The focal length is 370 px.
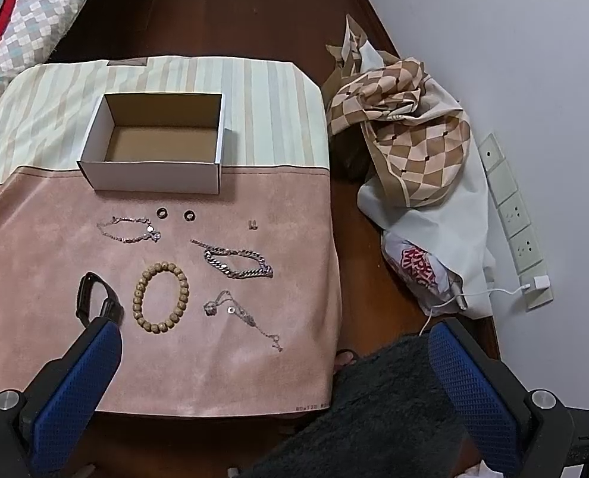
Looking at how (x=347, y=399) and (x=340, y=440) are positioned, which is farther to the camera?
(x=347, y=399)

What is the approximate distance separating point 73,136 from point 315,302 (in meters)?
0.422

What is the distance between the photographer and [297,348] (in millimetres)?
410

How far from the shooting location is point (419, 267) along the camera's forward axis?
779mm

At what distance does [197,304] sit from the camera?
41.2cm

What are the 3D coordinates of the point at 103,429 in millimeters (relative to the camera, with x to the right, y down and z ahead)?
(-432, 452, 685)

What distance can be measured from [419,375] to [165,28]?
1.483 meters

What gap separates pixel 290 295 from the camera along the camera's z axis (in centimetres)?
43.4

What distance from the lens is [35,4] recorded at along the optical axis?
1.874ft

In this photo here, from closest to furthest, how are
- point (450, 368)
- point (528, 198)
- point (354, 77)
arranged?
1. point (450, 368)
2. point (528, 198)
3. point (354, 77)

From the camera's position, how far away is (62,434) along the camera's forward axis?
6.5 cm

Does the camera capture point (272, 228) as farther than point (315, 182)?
No

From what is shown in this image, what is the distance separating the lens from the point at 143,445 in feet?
2.265

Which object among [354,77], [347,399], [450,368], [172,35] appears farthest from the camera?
[172,35]

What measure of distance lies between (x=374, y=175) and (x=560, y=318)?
1.938ft

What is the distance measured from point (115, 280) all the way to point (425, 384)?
1.203 feet

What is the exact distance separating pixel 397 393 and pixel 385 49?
1.374m

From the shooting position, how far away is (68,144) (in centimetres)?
45.7

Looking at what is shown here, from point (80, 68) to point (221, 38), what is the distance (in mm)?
873

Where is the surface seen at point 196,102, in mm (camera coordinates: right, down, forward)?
(-134, -186, 466)

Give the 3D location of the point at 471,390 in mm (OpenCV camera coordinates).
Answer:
(47, 40, 83)

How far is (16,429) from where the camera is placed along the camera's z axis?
2.12 inches

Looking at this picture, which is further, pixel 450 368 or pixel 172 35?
pixel 172 35
